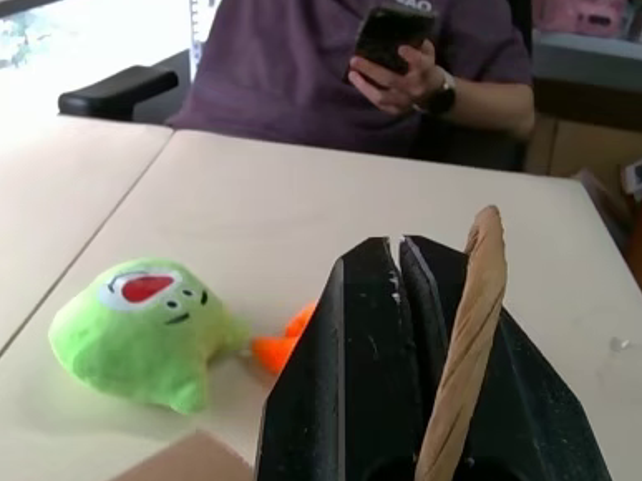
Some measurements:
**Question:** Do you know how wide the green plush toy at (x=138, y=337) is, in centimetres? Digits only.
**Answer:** 7.6

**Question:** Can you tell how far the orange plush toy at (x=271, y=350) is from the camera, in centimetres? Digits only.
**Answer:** 36.8

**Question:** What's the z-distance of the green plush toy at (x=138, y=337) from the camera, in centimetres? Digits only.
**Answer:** 31.7

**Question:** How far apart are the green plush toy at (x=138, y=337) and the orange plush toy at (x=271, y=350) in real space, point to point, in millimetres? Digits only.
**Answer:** 81

